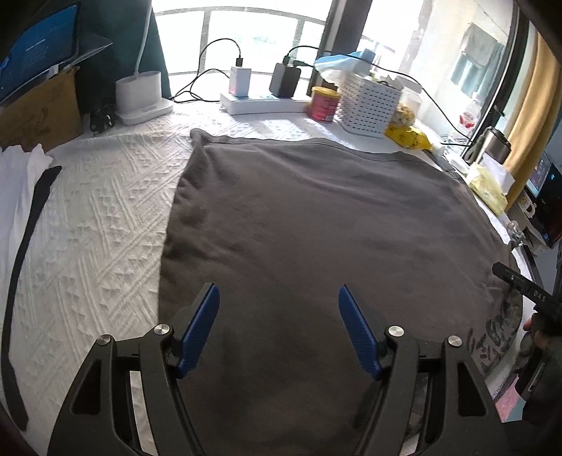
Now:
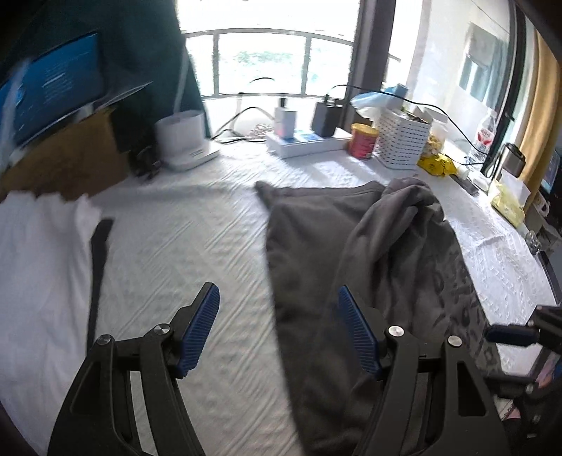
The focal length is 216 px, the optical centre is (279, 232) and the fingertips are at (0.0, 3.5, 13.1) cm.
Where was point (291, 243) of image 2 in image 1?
[207, 180]
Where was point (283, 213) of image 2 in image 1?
[207, 155]
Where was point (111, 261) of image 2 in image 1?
[48, 202]
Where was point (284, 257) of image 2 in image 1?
[192, 193]
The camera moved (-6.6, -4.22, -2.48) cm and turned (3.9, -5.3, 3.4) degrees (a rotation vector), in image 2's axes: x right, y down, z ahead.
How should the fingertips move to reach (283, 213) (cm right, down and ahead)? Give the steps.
Match in image 1: (207, 155)
Lens distortion: too large to triangulate
Depth: about 25.0 cm
Right of the camera = (x - centre x) * depth / focal length = (283 - 279) * 25.0 / 216 = 0.5 cm
Down from the camera = (y - centre y) * depth / focal length = (213 - 232) * 25.0 / 216 = -2.2 cm
Offset = (right, down, depth) - fingertips = (0.5, -2.2, 25.0) - (0.0, 3.5, 13.1) = (0.5, -5.7, 11.9) cm
Would the fingertips close on that exact spot? no
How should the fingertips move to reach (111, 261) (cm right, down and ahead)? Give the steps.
Match in image 1: (48, 202)
Lens distortion: too large to triangulate
Depth: about 18.8 cm
Right of the camera: about -18.8 cm
Down from the camera: about 3.3 cm
Offset = (right, down, depth) - fingertips = (-18.8, 3.3, 18.8) - (0.0, 3.5, 13.1) = (-18.8, -0.2, 5.7) cm
Would the fingertips close on that exact spot? no
